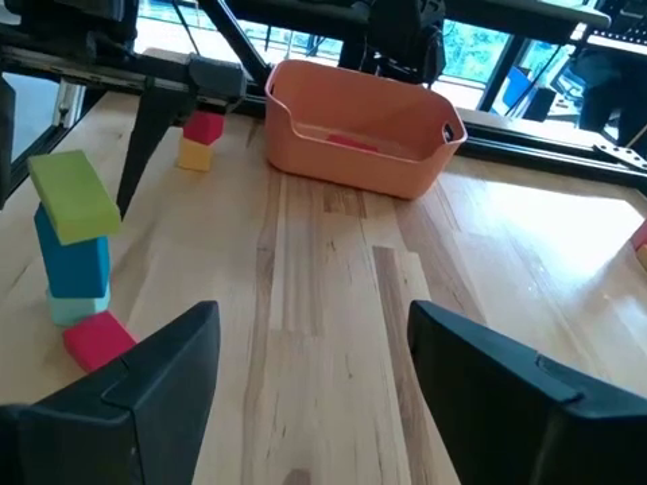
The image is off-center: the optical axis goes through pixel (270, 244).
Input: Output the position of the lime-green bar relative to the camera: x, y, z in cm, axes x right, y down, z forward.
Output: -9.4, -1.6, 20.9
